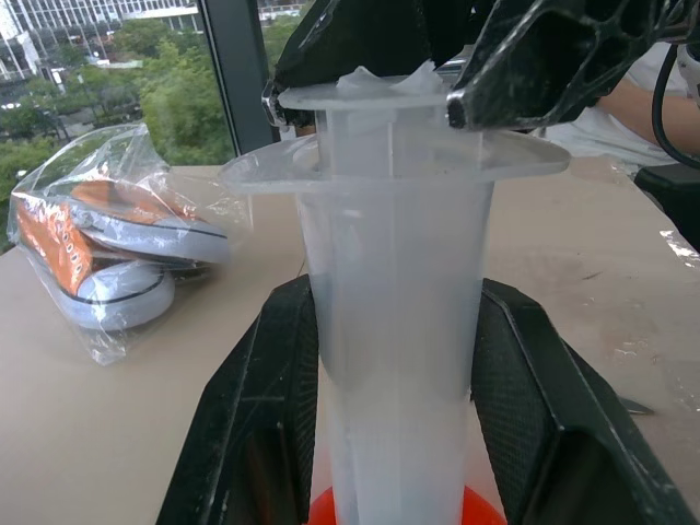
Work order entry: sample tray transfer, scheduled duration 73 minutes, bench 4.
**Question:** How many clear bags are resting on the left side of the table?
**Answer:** There is one clear bag on the left side of the table.

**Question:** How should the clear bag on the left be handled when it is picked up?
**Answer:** It should be gripped gently by its loose plastic so that the thin film does not tear.

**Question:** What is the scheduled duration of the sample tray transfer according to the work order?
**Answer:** The scheduled duration is 73 minutes.

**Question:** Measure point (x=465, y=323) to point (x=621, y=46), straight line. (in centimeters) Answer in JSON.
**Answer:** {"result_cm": 5.1}

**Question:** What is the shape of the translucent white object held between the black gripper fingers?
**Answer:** It is a tapering tube with a wide flange near its top.

